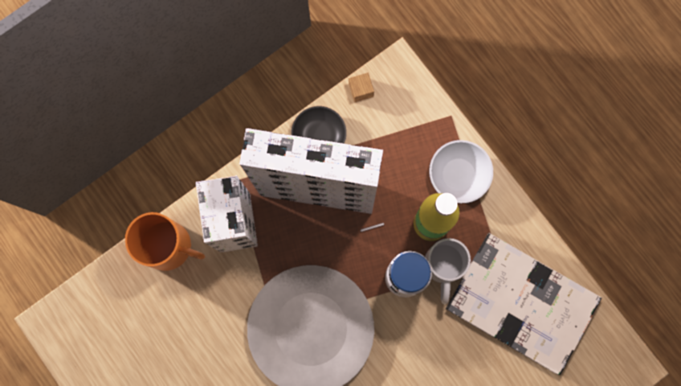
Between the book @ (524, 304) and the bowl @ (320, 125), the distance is 0.46 meters.
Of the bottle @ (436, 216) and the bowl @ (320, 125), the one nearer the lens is the bottle.
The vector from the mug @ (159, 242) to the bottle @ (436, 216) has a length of 0.49 meters.
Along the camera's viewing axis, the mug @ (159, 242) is 1.45 meters out.
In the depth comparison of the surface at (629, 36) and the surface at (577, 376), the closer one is the surface at (577, 376).
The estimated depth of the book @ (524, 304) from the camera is 1.41 meters.
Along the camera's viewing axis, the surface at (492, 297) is 1.41 meters out.
